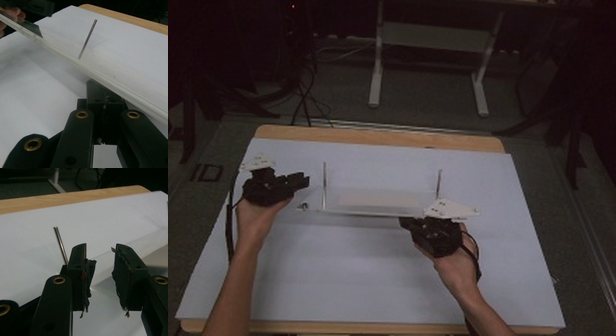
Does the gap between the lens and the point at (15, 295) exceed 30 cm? No
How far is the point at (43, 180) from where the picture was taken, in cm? 182.8 cm
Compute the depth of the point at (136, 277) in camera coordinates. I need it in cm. 7.2 cm
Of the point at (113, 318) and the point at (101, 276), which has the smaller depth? The point at (113, 318)
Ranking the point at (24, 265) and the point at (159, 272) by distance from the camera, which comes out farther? The point at (159, 272)
